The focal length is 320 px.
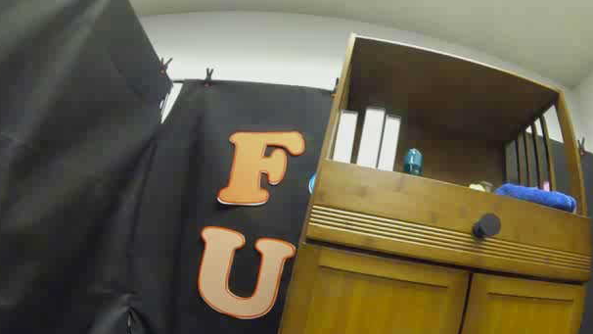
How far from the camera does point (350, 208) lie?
48.5 centimetres

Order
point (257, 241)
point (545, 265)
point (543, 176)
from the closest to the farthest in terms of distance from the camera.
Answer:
point (545, 265) → point (543, 176) → point (257, 241)

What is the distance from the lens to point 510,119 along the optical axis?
81.6 centimetres

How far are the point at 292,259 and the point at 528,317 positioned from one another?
0.686 metres

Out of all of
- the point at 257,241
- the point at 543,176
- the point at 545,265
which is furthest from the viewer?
the point at 257,241

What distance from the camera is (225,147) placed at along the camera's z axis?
113.8cm

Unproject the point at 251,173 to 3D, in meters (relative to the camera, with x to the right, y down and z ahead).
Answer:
(-0.153, 0.024, 1.069)

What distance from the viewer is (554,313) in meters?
0.367

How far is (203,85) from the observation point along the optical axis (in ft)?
4.328

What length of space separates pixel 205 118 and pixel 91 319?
3.073ft

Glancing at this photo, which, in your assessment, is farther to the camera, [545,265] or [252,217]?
[252,217]

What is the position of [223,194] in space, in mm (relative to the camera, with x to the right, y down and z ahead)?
(-251, 102, 1051)

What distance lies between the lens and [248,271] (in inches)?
36.40

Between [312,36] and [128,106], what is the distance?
1.446m

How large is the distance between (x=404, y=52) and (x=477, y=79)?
22.2cm

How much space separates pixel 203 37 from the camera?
80.16 inches

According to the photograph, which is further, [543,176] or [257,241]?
[257,241]

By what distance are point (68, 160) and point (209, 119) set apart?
620 mm

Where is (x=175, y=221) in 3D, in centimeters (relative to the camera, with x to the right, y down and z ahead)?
(-43.2, 20.8, 103.8)

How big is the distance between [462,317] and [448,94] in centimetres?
70.5

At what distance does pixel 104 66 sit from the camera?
76.6 centimetres

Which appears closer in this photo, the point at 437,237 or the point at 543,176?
the point at 437,237

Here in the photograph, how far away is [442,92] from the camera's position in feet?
2.743
